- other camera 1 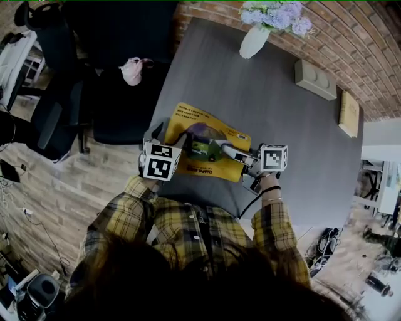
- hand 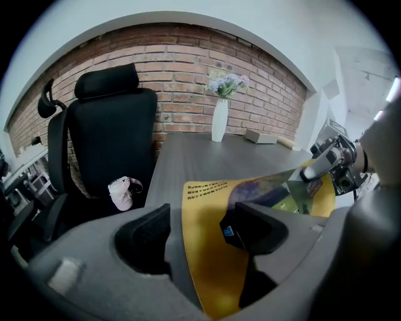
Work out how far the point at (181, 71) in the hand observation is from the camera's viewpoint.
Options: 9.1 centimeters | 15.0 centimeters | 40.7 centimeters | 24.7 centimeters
40.7 centimeters
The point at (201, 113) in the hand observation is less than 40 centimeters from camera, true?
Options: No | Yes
No
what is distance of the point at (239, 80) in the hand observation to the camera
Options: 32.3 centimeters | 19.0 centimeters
32.3 centimeters
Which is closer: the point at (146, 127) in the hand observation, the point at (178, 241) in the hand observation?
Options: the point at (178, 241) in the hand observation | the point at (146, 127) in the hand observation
the point at (178, 241) in the hand observation
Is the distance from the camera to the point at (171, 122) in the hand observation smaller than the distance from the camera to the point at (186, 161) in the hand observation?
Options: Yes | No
No
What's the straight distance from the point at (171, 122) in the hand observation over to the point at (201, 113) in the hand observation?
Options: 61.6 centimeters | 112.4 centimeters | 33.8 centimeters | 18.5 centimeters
18.5 centimeters
